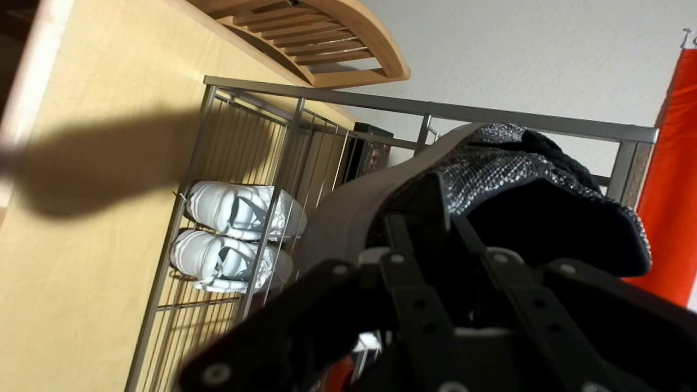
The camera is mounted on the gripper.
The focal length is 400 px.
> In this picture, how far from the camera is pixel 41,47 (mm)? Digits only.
494
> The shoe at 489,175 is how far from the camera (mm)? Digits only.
177
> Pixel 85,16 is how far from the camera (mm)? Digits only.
524
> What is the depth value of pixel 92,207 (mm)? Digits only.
592
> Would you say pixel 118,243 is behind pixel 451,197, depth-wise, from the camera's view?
Yes.
